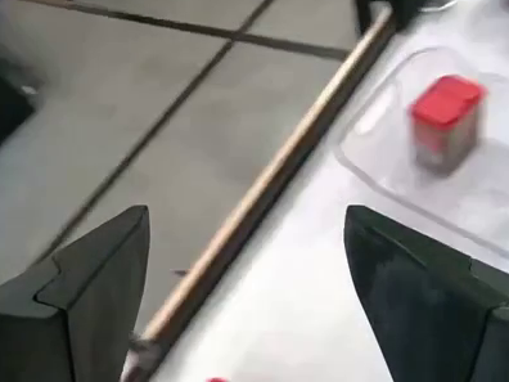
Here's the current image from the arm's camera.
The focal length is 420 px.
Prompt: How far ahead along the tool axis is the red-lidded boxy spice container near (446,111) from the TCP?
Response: 11.7 in

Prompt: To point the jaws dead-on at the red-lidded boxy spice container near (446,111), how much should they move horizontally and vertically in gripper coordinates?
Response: right: 8.5 in and down: 1.7 in

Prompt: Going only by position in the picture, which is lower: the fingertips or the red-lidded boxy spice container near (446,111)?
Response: the fingertips

